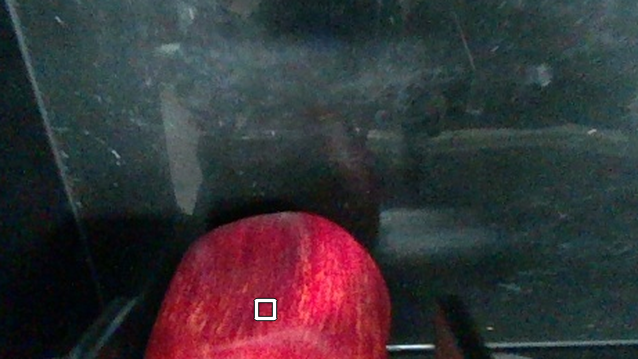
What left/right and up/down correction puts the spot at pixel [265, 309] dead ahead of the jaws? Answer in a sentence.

To center the spot at pixel [265, 309] on the tool axis, the gripper moves 0.003m left and 0.019m up.

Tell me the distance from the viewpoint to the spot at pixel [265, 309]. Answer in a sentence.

The camera is separated from the spot at pixel [265, 309] by 0.125m.

